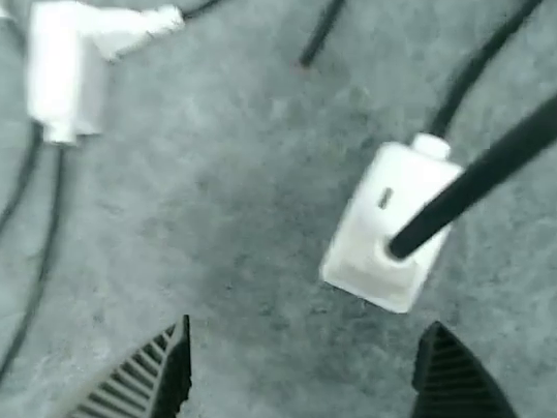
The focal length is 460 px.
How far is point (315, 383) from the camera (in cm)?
16.9
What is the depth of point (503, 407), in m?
0.091
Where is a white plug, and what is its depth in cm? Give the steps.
Pixel: (405, 176)
Opposite edges: (362, 297), (434, 137)
Size in pixels = sqrt((434 - 362)**2 + (297 - 137)**2) = 175 px
Physical size ~ 5.8 cm
Depth = focal length * physical size / size in pixels = 460 * 5.8 / 175 = 15.2 cm
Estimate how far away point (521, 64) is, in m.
0.153
